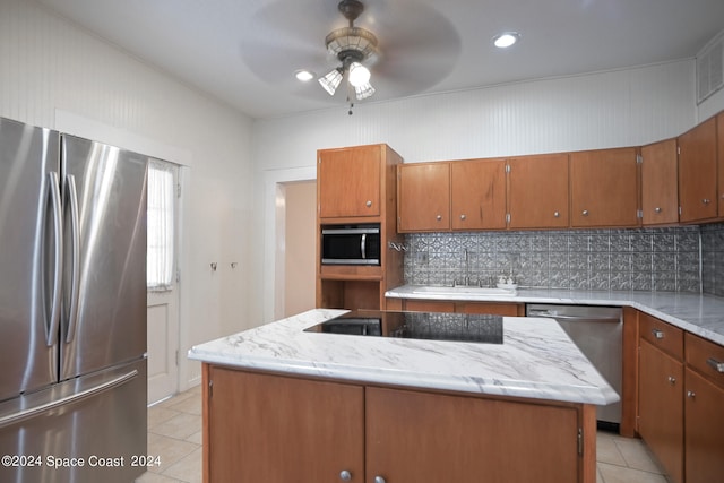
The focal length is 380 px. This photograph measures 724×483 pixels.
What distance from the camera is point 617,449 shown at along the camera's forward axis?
238 centimetres

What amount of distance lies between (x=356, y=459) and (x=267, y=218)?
3.42 m

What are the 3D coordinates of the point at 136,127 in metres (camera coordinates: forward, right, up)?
(2.90, -1.75, 0.88)

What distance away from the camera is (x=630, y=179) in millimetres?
2848

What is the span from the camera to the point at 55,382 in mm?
1639

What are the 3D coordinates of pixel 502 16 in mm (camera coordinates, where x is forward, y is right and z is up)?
(2400, 901, 1440)

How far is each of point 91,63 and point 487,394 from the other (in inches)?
125

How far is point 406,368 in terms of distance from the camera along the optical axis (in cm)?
101

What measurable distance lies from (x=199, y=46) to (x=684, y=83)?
3.74 meters

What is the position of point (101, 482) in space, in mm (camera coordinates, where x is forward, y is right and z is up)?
(1811, -1258, -1162)

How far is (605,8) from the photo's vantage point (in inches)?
90.8

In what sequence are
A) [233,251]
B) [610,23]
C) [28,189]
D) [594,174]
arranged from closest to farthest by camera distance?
[28,189]
[610,23]
[594,174]
[233,251]

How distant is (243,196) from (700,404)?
3.95 m

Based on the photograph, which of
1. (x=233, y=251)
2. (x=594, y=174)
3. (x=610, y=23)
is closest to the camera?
(x=610, y=23)

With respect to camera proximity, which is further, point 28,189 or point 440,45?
point 440,45

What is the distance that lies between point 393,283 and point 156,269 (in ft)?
6.54

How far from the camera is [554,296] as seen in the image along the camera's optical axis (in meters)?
2.68

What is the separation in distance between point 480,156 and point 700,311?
198cm

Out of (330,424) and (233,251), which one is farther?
(233,251)

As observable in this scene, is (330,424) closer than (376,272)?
Yes

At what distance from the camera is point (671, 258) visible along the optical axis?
298 cm

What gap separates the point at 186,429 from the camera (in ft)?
8.75

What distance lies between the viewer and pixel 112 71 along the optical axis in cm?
273
